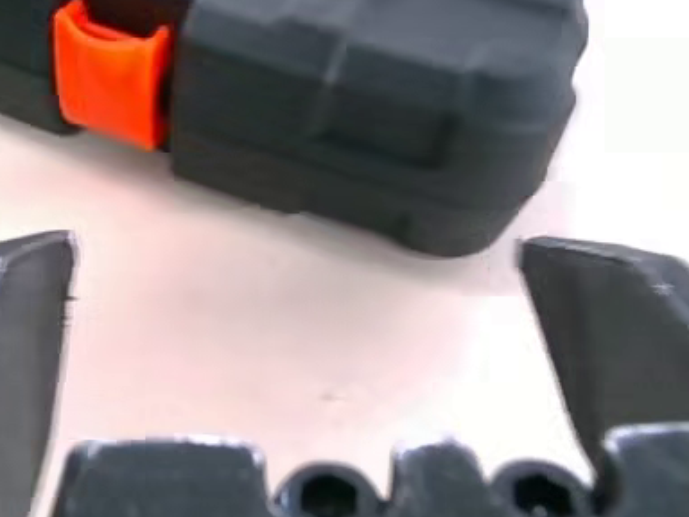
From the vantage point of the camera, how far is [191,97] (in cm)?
18.2

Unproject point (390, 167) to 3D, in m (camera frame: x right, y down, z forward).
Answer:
(0.012, -0.024, 0.188)

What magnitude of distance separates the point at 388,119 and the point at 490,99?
25mm

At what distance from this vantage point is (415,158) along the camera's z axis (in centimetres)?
18.5

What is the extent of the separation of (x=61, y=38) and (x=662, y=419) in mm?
163

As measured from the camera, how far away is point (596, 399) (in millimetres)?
89

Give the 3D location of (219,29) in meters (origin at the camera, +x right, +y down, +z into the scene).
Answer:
(-0.030, -0.057, 0.171)

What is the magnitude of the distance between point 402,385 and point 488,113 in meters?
0.07

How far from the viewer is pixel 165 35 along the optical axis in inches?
6.88

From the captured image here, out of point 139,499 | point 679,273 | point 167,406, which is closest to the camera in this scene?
point 139,499

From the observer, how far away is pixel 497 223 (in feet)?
0.66

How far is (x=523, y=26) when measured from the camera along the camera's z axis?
19.9cm

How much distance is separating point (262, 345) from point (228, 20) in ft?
0.27

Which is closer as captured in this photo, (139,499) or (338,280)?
(139,499)

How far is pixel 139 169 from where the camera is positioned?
0.21 meters

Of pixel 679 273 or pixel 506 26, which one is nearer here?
pixel 679 273

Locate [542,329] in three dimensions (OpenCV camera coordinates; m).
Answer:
(0.028, 0.010, 0.104)

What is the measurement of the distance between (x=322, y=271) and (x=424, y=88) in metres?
0.06

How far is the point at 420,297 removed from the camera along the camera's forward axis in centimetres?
20.3

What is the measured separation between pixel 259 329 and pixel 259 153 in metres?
0.05

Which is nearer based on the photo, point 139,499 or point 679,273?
point 139,499

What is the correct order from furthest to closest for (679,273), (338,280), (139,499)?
(338,280) > (679,273) > (139,499)

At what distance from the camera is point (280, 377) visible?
17.5cm
